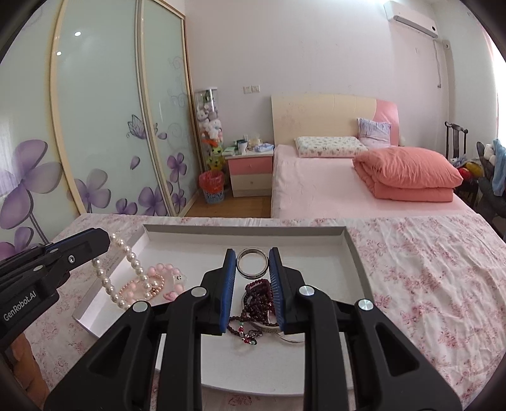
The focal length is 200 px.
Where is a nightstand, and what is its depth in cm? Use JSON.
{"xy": [250, 170], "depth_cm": 187.0}
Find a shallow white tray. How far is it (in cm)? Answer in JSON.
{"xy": [269, 367], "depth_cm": 12.9}
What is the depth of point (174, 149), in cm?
163.6
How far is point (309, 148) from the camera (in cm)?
155.2
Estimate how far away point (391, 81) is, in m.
1.459
